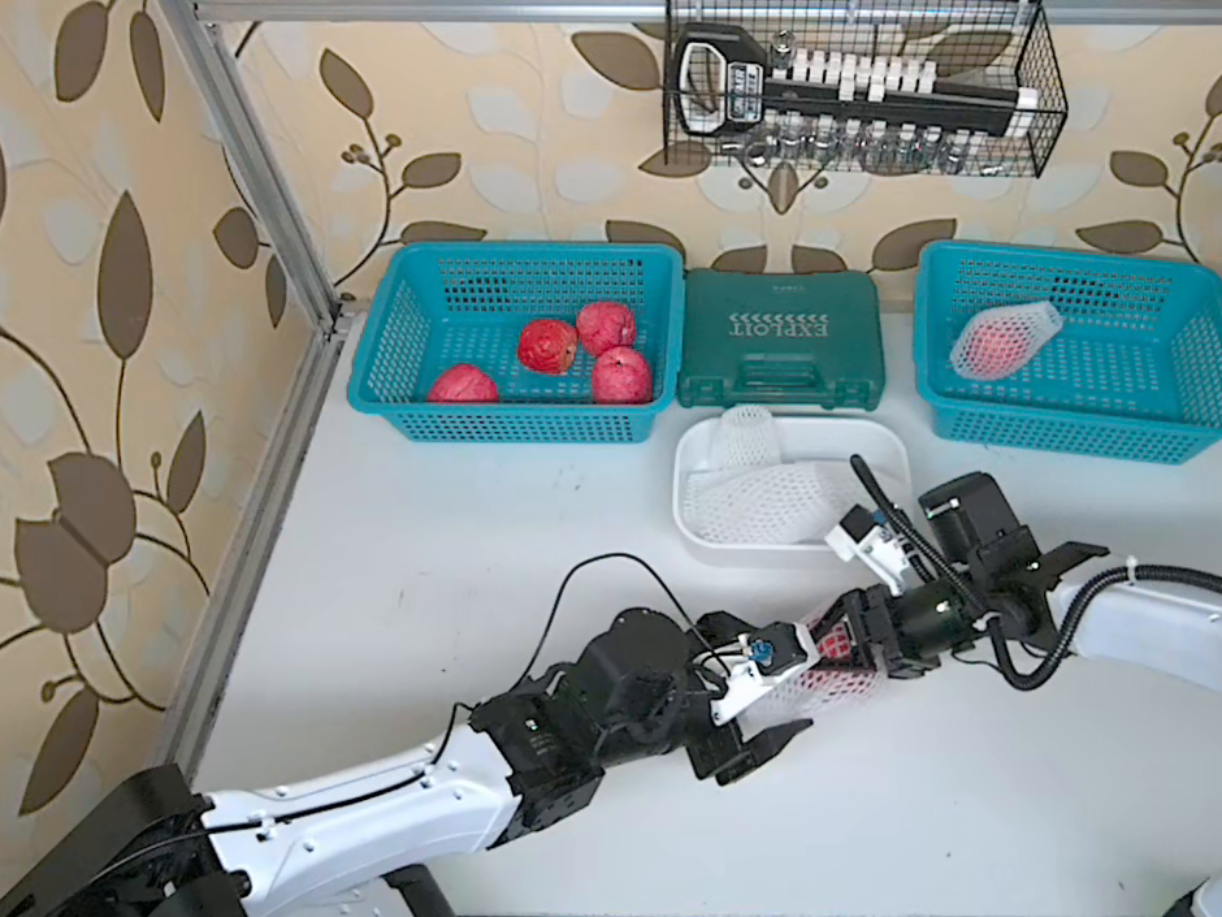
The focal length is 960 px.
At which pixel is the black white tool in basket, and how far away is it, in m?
(806, 102), 0.848 m
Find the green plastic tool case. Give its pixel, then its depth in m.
(749, 338), 1.140 m
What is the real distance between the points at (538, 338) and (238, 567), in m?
0.413
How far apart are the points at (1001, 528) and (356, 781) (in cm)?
48.8
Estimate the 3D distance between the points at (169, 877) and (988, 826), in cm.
66.5
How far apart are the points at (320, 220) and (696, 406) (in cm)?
51.8
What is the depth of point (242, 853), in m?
0.455
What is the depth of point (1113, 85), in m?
1.022
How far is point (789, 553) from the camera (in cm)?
92.7
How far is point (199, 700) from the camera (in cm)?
95.3
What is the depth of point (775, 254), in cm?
120.3
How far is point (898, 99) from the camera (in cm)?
83.8
